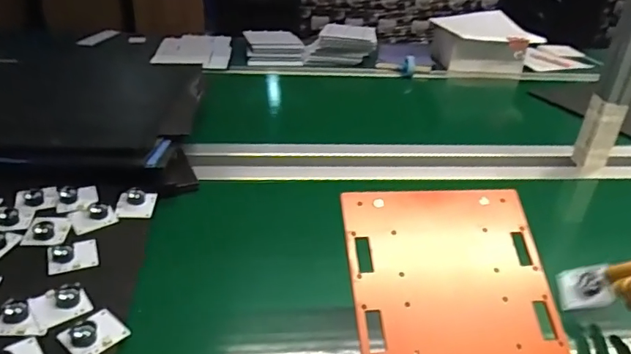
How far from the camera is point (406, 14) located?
7.645ft

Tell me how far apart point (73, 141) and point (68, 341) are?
0.309 m

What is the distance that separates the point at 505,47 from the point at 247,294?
0.861 metres

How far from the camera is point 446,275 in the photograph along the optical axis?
1.279 ft

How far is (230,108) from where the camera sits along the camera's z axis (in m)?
1.141

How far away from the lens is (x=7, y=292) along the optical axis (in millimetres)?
480

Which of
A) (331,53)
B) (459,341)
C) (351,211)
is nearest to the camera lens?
(459,341)

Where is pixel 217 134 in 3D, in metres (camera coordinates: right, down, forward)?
(-0.224, -0.096, 1.114)

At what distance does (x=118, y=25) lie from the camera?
93.20 inches

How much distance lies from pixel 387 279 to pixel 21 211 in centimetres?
45.1

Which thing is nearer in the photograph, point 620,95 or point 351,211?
point 351,211

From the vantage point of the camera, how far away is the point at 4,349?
0.412 metres

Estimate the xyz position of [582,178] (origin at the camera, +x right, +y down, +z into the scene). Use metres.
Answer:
(0.463, 0.003, 0.848)

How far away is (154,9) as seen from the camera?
2257 mm

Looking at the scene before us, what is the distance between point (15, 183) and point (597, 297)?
70.2 cm

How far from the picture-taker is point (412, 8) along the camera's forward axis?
231.2 centimetres

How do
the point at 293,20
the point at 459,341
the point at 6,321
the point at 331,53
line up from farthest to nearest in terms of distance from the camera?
the point at 293,20, the point at 331,53, the point at 6,321, the point at 459,341

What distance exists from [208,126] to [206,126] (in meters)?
0.011

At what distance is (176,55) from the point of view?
119.9cm

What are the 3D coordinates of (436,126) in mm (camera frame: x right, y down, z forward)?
(328, -138, 1326)

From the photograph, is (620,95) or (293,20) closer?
(620,95)

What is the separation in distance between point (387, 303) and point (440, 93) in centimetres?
100.4
